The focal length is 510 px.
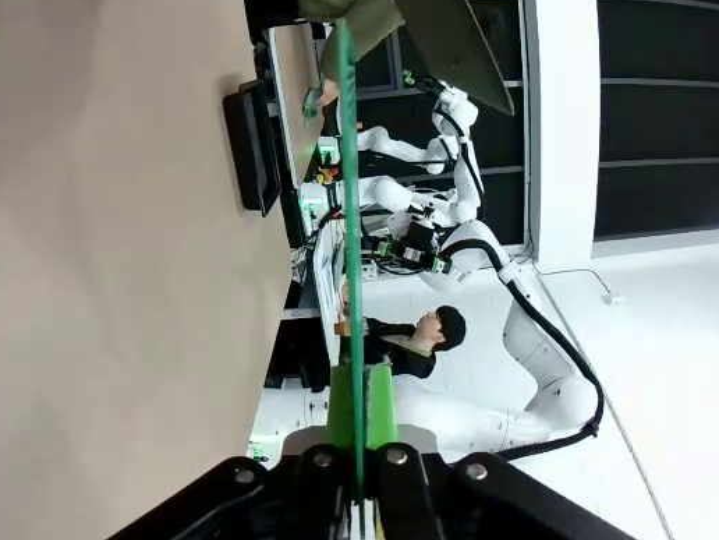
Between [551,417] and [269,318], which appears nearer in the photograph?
[269,318]

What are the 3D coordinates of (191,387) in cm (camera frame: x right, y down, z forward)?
(-16.1, 11.3, 45.9)

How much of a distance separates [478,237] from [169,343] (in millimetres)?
708

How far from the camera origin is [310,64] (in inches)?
95.25

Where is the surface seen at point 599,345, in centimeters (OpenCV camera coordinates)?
(201.7, 64.1, 389.1)

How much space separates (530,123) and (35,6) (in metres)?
4.85

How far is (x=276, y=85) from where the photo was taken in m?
1.58

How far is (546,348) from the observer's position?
982 millimetres

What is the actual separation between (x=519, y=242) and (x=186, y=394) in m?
5.18

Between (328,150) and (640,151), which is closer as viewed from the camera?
(328,150)

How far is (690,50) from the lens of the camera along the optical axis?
13.216 ft

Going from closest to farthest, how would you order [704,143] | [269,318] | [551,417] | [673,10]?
[269,318] → [551,417] → [673,10] → [704,143]

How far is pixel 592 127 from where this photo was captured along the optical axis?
436.8cm

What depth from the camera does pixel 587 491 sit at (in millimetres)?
2789

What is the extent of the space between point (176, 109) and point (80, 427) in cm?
33.1

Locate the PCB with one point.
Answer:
[349, 237]

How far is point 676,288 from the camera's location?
14.252 ft

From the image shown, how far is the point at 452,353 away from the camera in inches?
165.04
